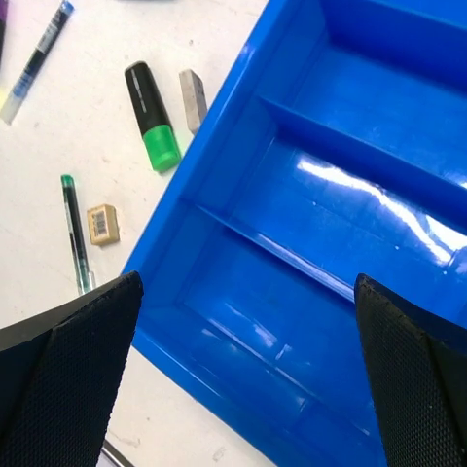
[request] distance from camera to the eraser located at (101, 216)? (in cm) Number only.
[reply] 34.0
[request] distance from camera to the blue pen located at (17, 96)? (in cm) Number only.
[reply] 40.1
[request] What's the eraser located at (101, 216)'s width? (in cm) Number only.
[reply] 2.6
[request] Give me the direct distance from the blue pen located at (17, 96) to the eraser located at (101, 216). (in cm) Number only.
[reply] 18.6
